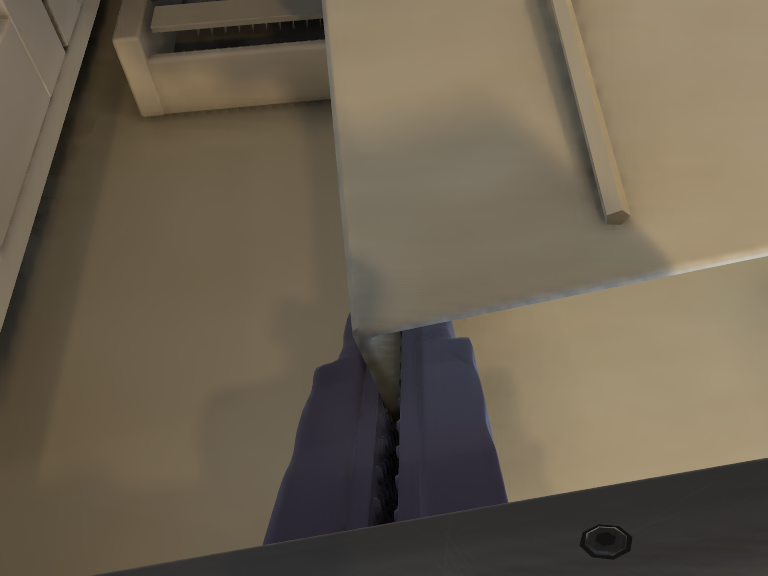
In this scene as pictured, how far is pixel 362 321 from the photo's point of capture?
0.108 meters

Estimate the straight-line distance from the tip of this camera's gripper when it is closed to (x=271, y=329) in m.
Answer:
0.239

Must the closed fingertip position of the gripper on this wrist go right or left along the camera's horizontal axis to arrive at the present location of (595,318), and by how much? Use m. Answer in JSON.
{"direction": "right", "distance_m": 0.060}

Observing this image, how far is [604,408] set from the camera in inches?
7.59

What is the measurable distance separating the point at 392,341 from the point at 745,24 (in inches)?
3.61

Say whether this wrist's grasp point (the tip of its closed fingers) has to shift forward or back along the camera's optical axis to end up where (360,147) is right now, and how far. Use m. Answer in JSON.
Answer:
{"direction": "back", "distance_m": 0.053}

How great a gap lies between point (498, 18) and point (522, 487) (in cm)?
12.0

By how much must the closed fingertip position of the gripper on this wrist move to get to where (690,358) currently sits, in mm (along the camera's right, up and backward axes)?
(83, -7, -11)

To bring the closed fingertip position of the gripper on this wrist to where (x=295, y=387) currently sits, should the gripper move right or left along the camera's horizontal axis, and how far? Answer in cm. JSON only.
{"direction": "left", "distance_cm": 5.6}

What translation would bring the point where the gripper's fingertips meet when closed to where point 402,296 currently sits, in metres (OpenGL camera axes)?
(-0.003, 0.012, 0.075)

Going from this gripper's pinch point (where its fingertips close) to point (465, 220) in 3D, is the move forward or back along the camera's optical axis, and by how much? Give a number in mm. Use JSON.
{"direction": "back", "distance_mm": 69}

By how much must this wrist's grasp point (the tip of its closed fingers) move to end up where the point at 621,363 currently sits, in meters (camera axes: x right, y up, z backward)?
(0.064, -0.009, -0.014)

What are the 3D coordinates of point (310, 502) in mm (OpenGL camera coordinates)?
(-11, -31, -100)

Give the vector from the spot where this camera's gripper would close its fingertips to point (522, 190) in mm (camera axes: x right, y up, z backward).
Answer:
(18, 30, 68)

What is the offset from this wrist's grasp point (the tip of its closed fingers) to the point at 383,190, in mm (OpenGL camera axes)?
(-6, 31, 61)

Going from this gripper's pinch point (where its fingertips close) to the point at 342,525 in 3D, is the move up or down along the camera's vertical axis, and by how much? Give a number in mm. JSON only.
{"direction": "down", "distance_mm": 19}

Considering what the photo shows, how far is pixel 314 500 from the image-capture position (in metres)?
0.100

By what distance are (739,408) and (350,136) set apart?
5.16 inches

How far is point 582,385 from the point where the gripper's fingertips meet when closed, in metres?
0.056

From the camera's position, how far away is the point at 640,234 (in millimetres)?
107
